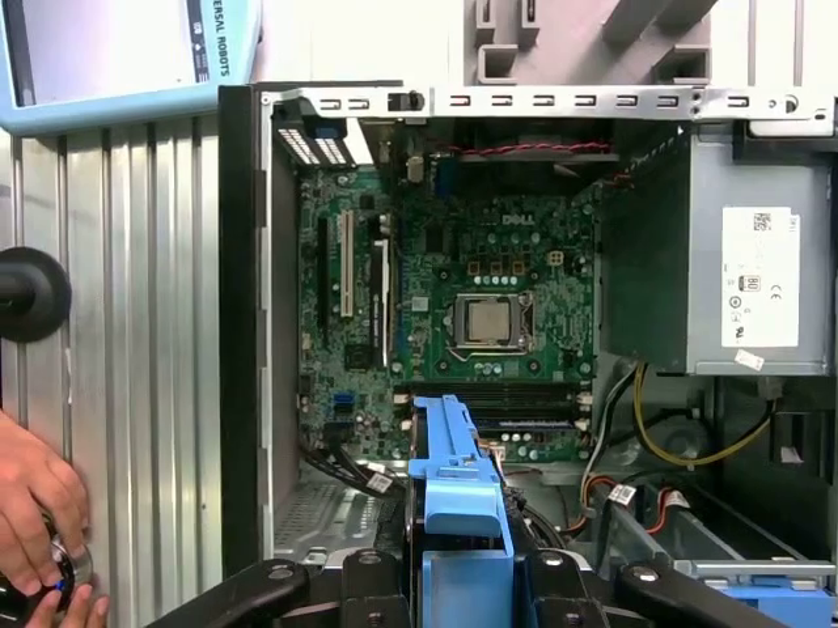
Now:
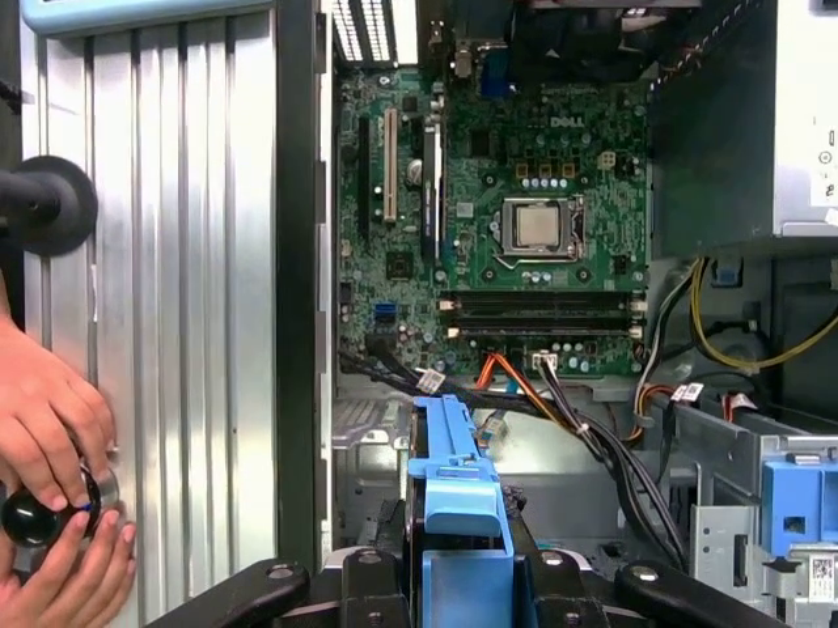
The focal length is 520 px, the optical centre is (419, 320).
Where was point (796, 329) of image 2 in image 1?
[734, 421]
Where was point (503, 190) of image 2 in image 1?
[456, 285]
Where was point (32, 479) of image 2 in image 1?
[7, 565]
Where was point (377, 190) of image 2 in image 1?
[335, 286]
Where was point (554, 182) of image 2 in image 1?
[505, 279]
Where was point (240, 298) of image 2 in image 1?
[207, 383]
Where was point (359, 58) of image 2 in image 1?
[315, 161]
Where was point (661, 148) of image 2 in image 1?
[609, 244]
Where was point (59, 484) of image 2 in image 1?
[33, 567]
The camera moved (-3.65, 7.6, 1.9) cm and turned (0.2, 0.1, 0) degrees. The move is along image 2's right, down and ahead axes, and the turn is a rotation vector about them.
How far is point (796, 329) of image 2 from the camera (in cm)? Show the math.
In image 1: (734, 421)
Lens distortion: small
Without the rotation = (734, 421) rotated by (-0.2, -0.1, 0) degrees = (733, 423)
Shift in y = 423 - 329 = 94 px
Pixels from centre = 423 - 320 = 103 px
Depth = (focal length * move down - pixels from centre * move ahead) / shift = (520 * 7.6 - 103 * 1.9) / 94 = (3952 - 195.7) / 94 = 3756.3 / 94 = 40.0 cm
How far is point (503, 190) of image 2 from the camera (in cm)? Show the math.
In image 1: (456, 285)
Lens distortion: small
Without the rotation = (456, 285) rotated by (-0.2, -0.1, 0) degrees = (455, 287)
Shift in y = 287 - 190 = 97 px
Pixels from centre = 287 - 320 = -33 px
Depth = (focal length * move down - pixels from centre * move ahead) / shift = (520 * 7.6 - (-33) * 1.9) / 97 = (3952 - (-62.7)) / 97 = 4014.7 / 97 = 41.4 cm
